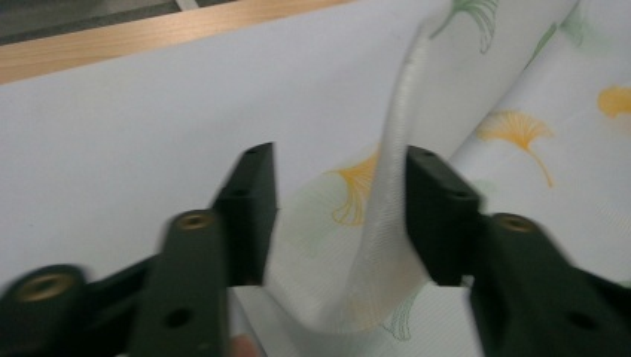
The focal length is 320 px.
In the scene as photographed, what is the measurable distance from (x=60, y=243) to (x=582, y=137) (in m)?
0.30

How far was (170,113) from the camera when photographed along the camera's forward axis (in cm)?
17.8

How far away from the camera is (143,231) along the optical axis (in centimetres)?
14.3

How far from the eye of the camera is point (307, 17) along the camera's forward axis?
0.24m

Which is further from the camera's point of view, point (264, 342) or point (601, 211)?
point (601, 211)

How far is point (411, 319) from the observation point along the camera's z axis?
0.13 metres

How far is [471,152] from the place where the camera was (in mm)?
194

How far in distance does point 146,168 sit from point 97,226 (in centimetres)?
3.4

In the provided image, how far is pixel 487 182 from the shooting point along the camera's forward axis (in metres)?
0.18

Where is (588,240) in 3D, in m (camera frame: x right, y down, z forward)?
(0.145, 0.033, 0.170)

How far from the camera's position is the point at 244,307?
136 mm

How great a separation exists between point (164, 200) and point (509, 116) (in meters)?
0.22

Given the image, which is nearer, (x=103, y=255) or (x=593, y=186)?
(x=103, y=255)

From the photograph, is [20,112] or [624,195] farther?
[624,195]

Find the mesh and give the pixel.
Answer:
(386,216)

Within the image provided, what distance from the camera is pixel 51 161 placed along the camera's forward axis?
0.15 metres

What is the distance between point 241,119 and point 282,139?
0.03 m

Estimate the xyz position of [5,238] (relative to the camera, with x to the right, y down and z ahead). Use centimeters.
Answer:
(-12.7, 2.5, 13.2)
